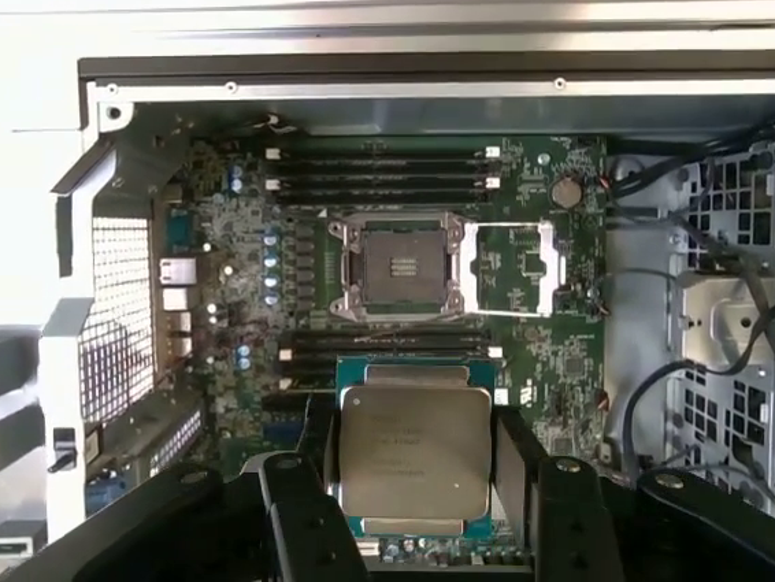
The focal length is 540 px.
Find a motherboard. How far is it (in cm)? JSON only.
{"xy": [427, 247], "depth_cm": 37.7}
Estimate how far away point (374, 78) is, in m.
0.227
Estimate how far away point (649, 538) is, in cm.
10.5
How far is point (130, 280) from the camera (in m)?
0.314
